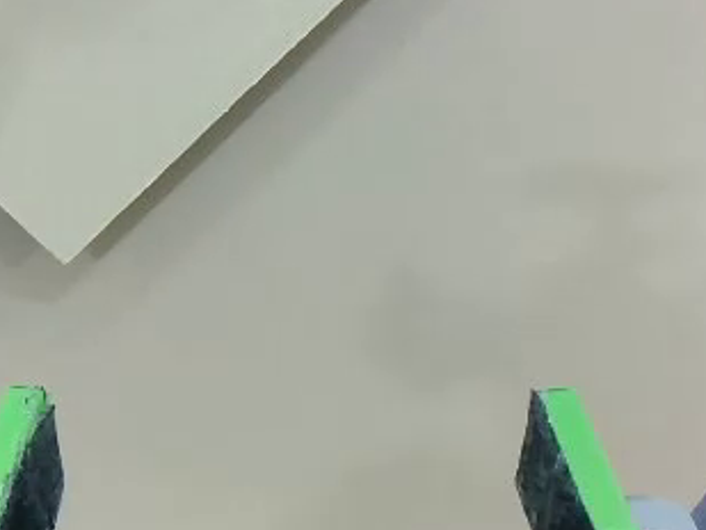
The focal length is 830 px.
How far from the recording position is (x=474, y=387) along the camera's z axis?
1.433 feet

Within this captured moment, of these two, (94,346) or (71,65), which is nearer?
(71,65)

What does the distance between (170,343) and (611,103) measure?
0.919 ft

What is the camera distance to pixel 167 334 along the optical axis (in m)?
0.402

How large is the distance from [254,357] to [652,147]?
0.259m

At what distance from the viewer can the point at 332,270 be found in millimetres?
421

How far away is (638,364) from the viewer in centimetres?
45.9

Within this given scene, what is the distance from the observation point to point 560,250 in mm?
449

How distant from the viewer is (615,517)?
0.106 m

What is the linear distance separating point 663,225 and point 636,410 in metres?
0.109

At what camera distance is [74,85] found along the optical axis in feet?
1.090

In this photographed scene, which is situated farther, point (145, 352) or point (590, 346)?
point (590, 346)

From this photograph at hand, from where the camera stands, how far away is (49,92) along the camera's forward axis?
32.7 centimetres

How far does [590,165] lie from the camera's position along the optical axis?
17.89 inches

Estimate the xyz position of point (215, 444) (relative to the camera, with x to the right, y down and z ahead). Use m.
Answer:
(-0.068, 0.091, 0.407)

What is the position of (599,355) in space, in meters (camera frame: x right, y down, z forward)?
(0.140, 0.052, 0.453)

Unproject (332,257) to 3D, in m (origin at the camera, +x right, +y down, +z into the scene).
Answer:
(-0.010, -0.004, 0.421)

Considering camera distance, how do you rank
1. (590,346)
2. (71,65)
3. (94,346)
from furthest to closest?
(590,346), (94,346), (71,65)

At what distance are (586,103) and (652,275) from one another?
0.349ft

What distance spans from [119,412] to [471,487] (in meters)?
0.190

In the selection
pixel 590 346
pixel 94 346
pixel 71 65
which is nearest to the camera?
pixel 71 65

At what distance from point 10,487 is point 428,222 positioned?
340 millimetres

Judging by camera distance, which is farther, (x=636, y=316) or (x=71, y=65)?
(x=636, y=316)
